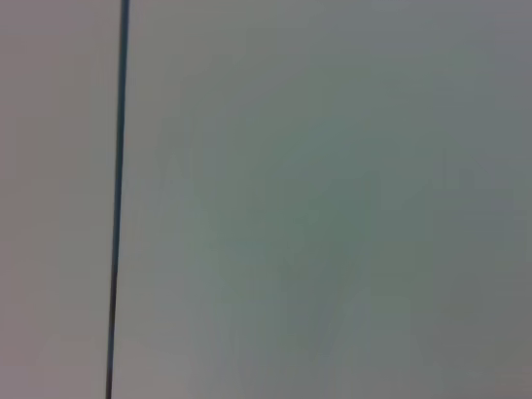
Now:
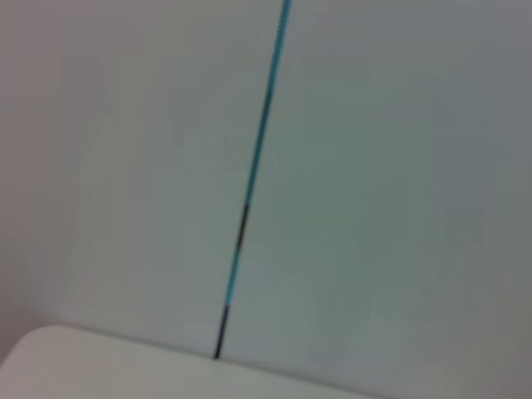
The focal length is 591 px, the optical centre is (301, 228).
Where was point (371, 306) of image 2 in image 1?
[261, 356]
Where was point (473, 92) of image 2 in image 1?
[327, 139]
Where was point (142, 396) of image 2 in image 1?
out of view
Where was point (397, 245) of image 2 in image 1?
[278, 294]
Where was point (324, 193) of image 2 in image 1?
[195, 250]
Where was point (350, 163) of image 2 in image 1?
[217, 218]
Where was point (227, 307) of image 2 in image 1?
[111, 374]
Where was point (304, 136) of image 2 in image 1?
[165, 195]
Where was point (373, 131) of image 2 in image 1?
[235, 185]
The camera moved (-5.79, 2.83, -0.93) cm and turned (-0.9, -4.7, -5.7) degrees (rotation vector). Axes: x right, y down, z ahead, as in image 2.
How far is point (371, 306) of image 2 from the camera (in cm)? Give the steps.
In image 1: (261, 356)
Lens distortion: small
Without the rotation = (261, 356) rotated by (0.9, 4.7, 5.7) degrees = (298, 344)
Disparity in x = 298 - 371 = -73 px
Pixels from centre = 298 - 301 = -3 px
Depth = (focal length · move right - pixels from centre · move ahead) / disparity = (591 · (-5.79) - (-3) · (-0.93)) / (-73) = (-3421.89 - 2.79) / (-73) = -3424.68 / (-73) = 46.9 cm
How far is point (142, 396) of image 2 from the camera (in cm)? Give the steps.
In image 1: out of view, so can't triangulate
Depth ≈ 44.9 cm
